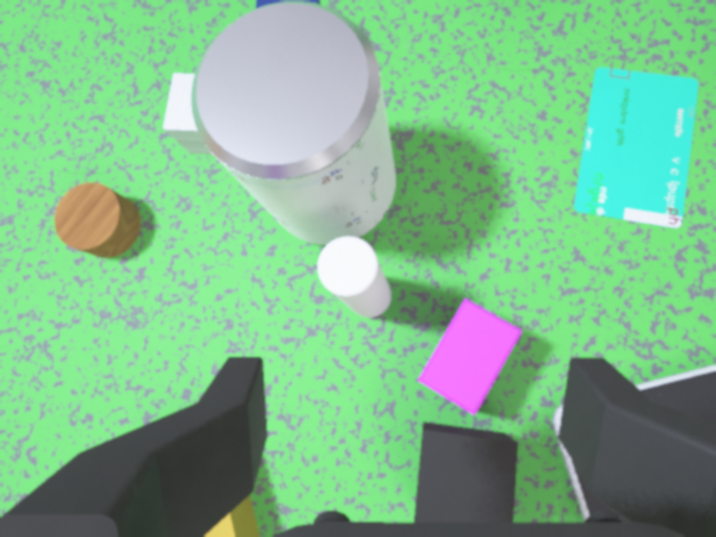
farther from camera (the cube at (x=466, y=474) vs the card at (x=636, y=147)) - The card
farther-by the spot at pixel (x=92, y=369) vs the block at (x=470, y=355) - 6.4 cm
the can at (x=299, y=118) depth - 19.3 cm
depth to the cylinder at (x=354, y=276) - 20.6 cm
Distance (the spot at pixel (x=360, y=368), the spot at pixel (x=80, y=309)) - 16.8 cm
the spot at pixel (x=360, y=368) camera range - 28.1 cm
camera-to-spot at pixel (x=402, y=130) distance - 30.5 cm
